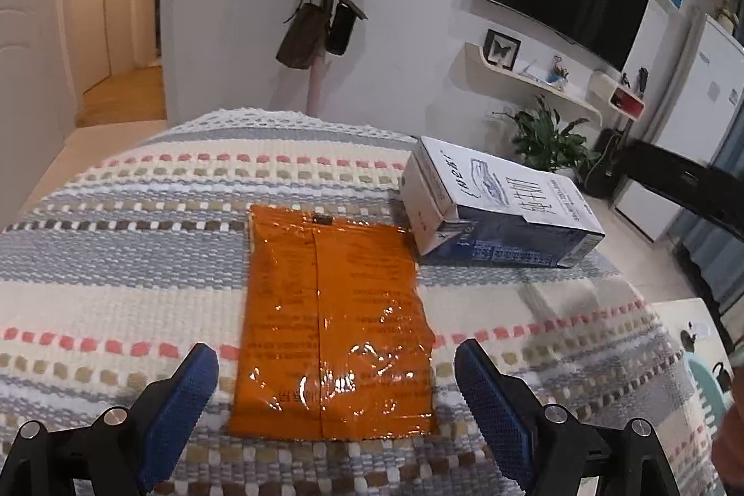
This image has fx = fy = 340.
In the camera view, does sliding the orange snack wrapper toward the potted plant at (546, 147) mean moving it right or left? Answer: right
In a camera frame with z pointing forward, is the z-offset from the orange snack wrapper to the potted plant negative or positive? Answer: positive
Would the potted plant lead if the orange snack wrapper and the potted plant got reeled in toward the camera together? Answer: no
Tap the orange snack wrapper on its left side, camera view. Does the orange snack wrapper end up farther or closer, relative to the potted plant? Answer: closer
